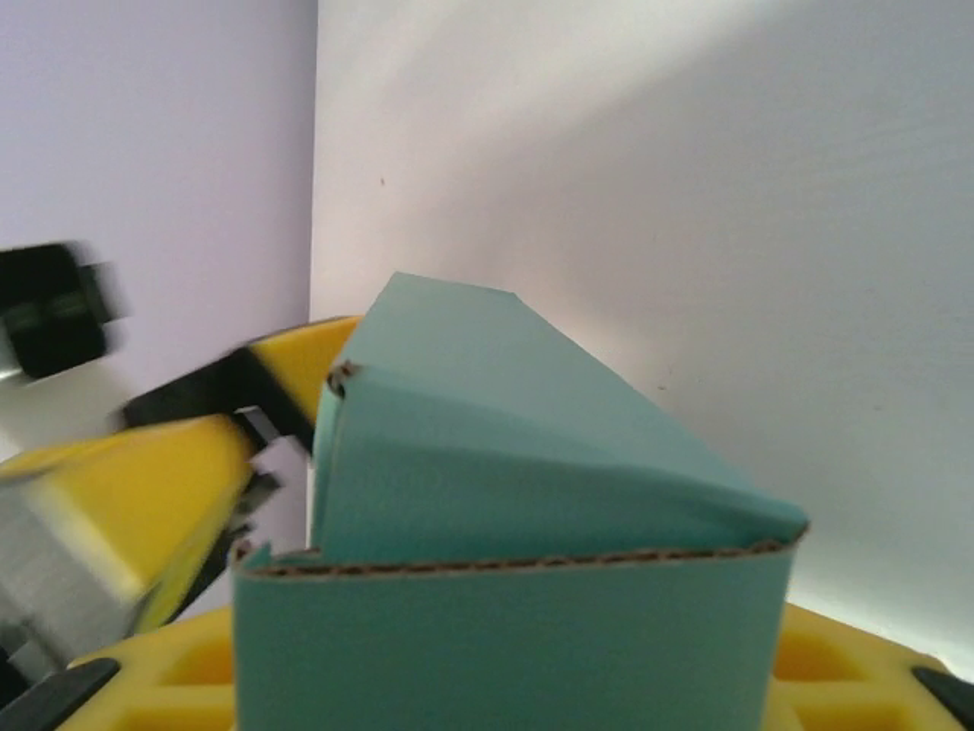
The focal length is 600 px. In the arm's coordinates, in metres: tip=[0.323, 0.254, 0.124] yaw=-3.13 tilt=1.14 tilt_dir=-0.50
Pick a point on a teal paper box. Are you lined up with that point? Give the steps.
Teal paper box: at (536, 559)
Where the gripper would land, going straight down: (887, 511)
Error right in the image ≈ 0.039 m, ignoring height (the point only appears left of the landing spot because of the viewpoint)
Error up in the image ≈ 0.019 m, ignoring height (the point only appears below the landing spot because of the viewpoint)
Image right, in the arm's axes = (cos(yaw), sin(yaw)) = (cos(-3.13), sin(-3.13)) = (-1.000, -0.012)
Image up, in the arm's axes = (-sin(yaw), cos(yaw)) = (0.012, -1.000)
Move = error right · image right + error up · image up = 0.039 · (-1.000, -0.012) + 0.019 · (0.012, -1.000) = (-0.039, -0.019) m
New position = tip + move = (0.323, 0.254) + (-0.039, -0.019) = (0.284, 0.235) m
Distance to move = √((-0.039)² + (-0.019)²) = 0.043 m
Lined up (within 0.02 m)? 0.043 ≥ 0.02, so no
